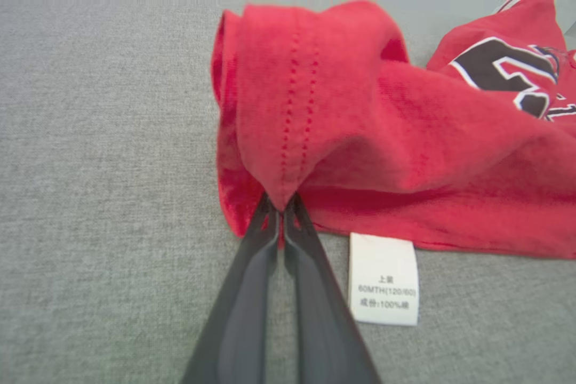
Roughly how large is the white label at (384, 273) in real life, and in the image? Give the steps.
Real span ≈ 3.3 cm
Edge pixels: (383, 323), (385, 237)
Span in the image = √((385 - 383)² + (323 - 237)²) = 86 px
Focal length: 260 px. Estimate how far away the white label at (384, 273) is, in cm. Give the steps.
Depth = focal length × real span / span in the image = 260 × 3.3 / 86 = 10.0 cm
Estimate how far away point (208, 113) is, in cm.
13.9
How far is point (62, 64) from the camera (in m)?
0.152
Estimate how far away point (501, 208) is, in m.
0.112
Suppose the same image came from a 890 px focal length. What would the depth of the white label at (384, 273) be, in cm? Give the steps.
Depth = focal length × real span / span in the image = 890 × 3.3 / 86 = 34.2 cm
